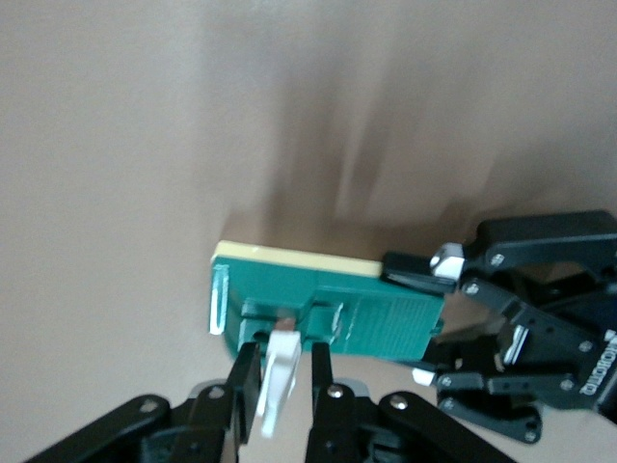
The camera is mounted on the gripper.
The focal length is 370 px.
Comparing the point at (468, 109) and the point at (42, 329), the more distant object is the point at (42, 329).
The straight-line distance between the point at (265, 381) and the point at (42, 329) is 164 millimetres.
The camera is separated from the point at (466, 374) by 201 millimetres.
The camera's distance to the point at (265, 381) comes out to 153 millimetres.
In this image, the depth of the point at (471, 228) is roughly 200 millimetres.
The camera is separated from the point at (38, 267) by 207 millimetres.
